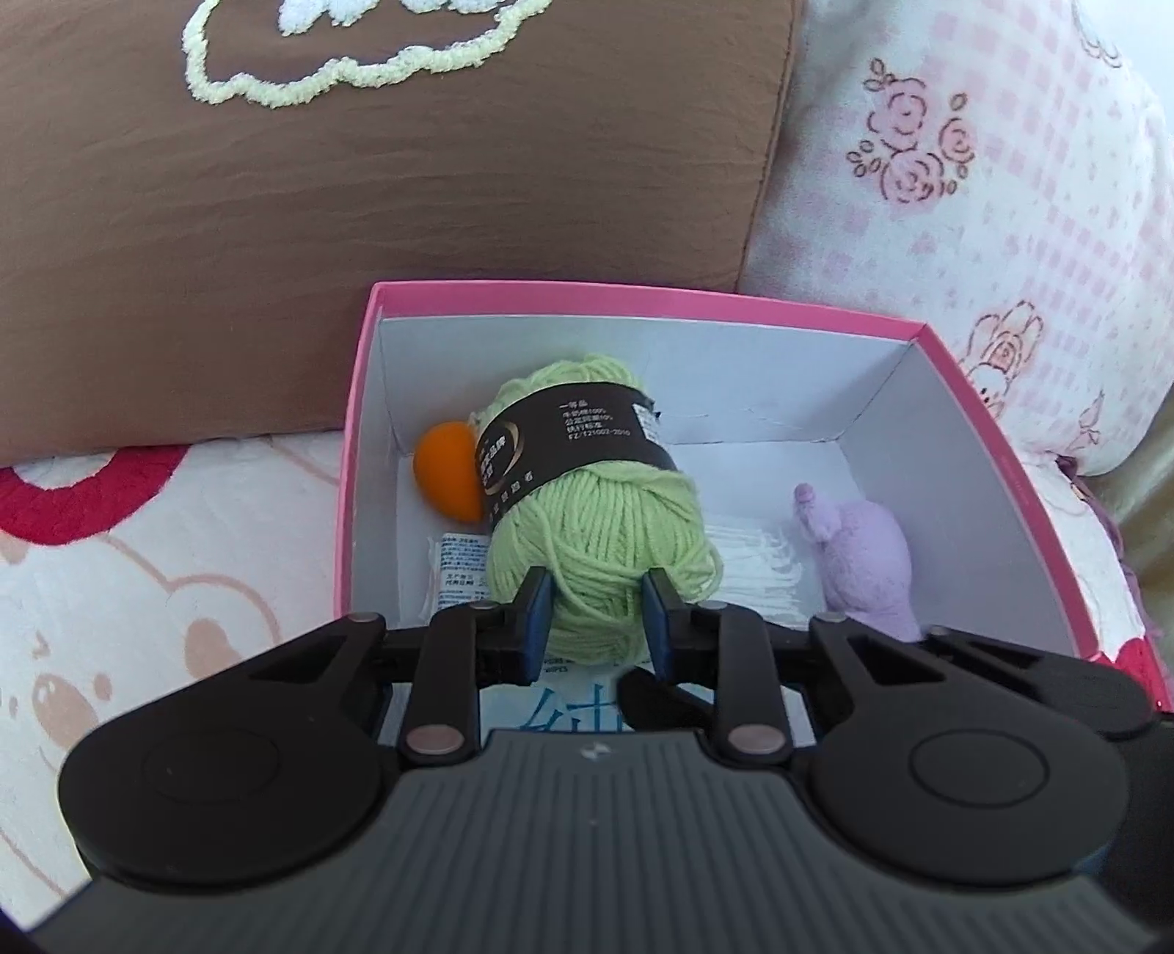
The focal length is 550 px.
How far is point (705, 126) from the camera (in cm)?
19.6
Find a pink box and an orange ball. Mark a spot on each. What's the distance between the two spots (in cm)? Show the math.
Pink box: at (772, 395), depth ~ 29.1 cm
Orange ball: at (446, 478), depth ~ 23.5 cm
Difference across the image ~ 16.9 cm
Depth difference = 29.1 - 23.5 = 5.6 cm
Distance = sqrt(difference across the image**2 + depth difference**2) = sqrt(16.9**2 + 5.6**2) = 17.8 cm
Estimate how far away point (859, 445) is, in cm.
32.4
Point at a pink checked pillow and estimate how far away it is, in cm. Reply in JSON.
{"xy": [972, 173], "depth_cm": 21.7}
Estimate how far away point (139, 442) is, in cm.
21.9
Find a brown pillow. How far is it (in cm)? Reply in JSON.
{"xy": [193, 256], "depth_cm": 16.9}
